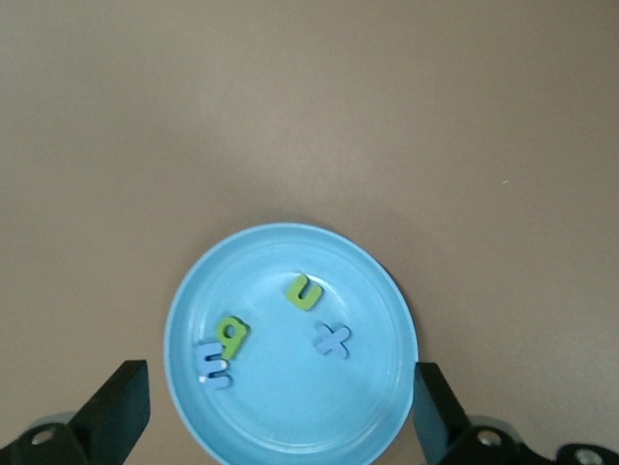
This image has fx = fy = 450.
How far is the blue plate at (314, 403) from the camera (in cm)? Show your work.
True size ≈ 19.8 cm
Opposite edges: (165, 355), (417, 355)
Apparent size = 417 - 165 = 252 px
Depth = focal length * true size / apparent size = 450 * 19.8 / 252 = 35.4 cm
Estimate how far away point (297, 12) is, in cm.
38.7
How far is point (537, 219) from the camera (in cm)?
33.8
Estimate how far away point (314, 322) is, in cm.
36.0
